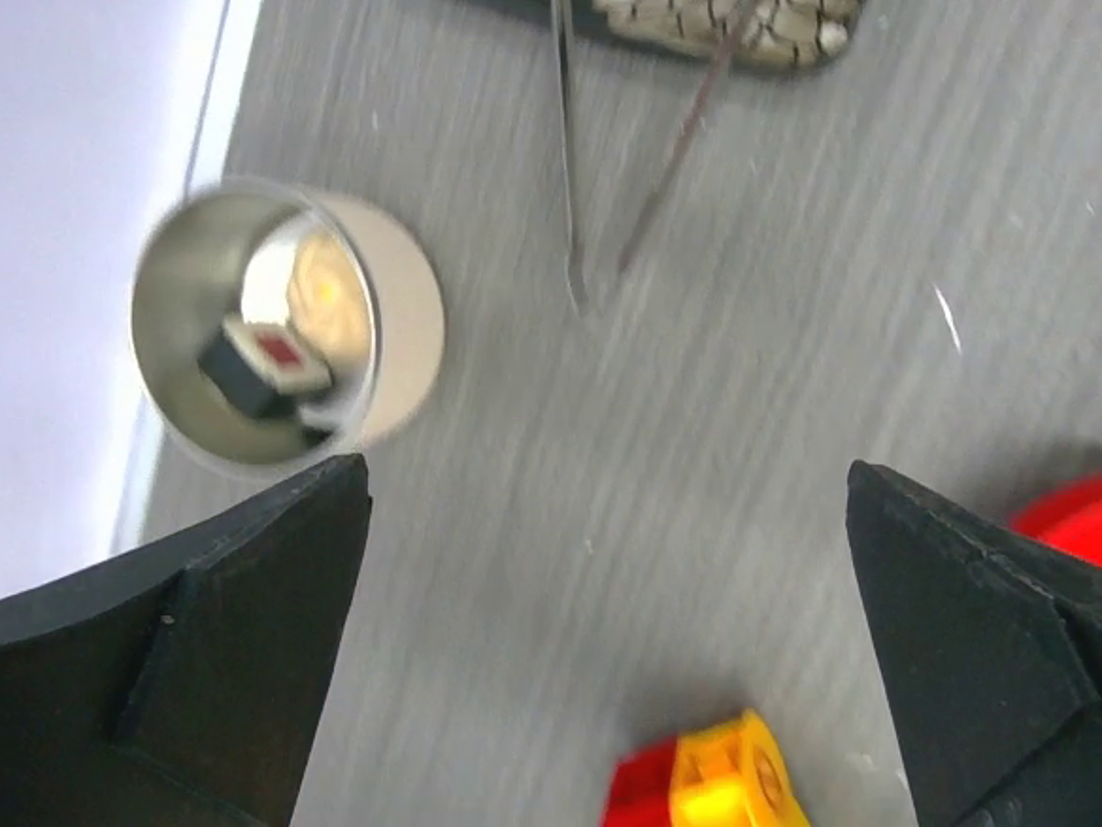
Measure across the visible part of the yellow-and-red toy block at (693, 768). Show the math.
Physical size ~ 6.9 cm
Edges: (617, 768), (784, 768)
Apparent size = 784 - 617 = 167 px
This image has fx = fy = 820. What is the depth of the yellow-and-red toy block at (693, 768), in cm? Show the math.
Depth = focal length * physical size / apparent size = 820 * 6.9 / 167 = 33.9 cm
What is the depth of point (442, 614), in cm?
38.5
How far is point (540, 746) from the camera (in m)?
0.380
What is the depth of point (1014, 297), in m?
0.303
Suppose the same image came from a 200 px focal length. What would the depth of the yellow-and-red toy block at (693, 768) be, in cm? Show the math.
Depth = focal length * physical size / apparent size = 200 * 6.9 / 167 = 8.3 cm
